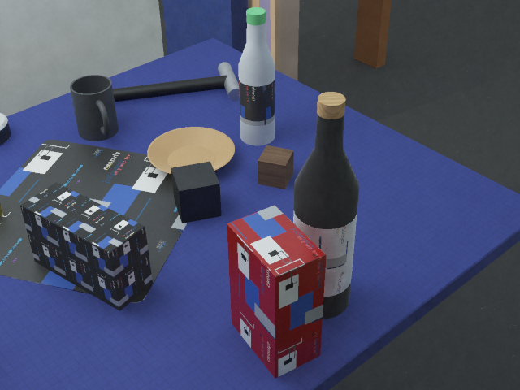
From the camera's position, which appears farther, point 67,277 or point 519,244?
point 519,244

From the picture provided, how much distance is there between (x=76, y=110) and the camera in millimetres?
1260

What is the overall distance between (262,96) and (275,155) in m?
0.113

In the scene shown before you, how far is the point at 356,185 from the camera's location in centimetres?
85.1

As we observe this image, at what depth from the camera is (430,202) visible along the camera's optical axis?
113.7cm

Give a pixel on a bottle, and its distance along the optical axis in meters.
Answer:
[329,202], 0.834 meters

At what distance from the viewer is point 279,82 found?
4.743 feet

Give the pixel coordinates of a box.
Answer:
(276,289)

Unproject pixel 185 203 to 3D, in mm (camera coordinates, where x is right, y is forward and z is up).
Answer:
(-109, 1081, -12)

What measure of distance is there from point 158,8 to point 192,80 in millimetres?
424

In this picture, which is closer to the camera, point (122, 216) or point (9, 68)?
point (122, 216)

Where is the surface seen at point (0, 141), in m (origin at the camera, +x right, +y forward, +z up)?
(-0.445, 1.266, 0.091)

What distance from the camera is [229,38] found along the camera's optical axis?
7.772ft

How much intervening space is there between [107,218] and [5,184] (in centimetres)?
32.0

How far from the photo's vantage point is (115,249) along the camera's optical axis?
35.66 inches

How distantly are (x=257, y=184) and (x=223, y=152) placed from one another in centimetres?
9.5

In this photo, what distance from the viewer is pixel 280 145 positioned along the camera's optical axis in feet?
4.165

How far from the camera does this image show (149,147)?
122.5 centimetres
